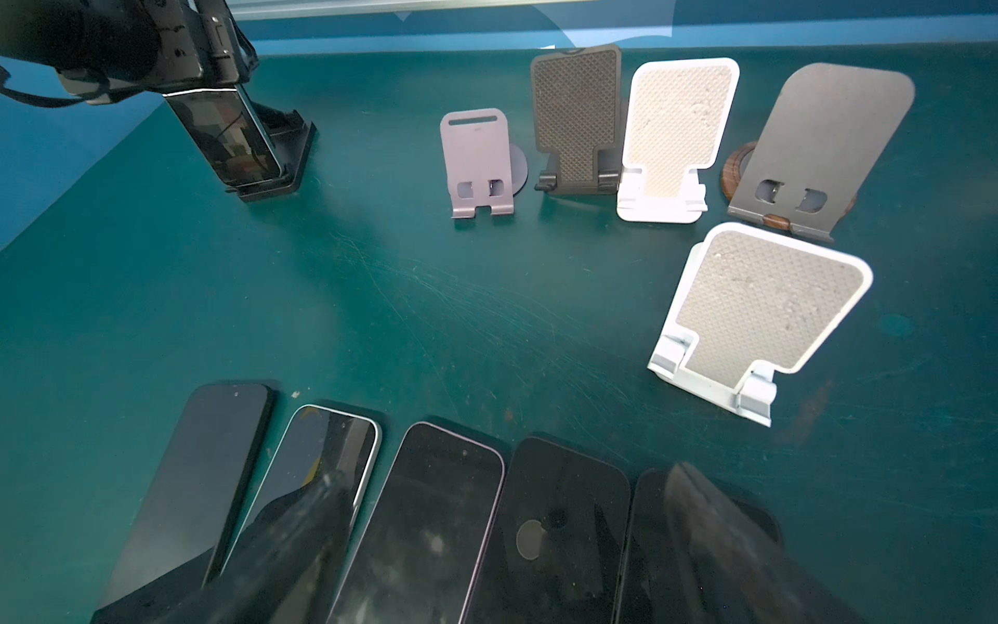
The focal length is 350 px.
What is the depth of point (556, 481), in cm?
21.0
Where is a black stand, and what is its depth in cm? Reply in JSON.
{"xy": [288, 156], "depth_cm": 40.9}
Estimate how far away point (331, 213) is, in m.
0.36
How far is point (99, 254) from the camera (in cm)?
39.3
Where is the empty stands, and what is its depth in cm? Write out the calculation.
Location: (577, 119)
Edge pixels: (533, 122), (623, 119)
Size in pixels = √((623 − 533)² + (122 − 119)²) = 90 px
Actual size ≈ 7.0 cm
Depth = focal length × actual size ÷ size in pixels = 350 × 7.0 ÷ 90 = 27.2 cm
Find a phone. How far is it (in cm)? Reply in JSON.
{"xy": [232, 135], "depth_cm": 34.8}
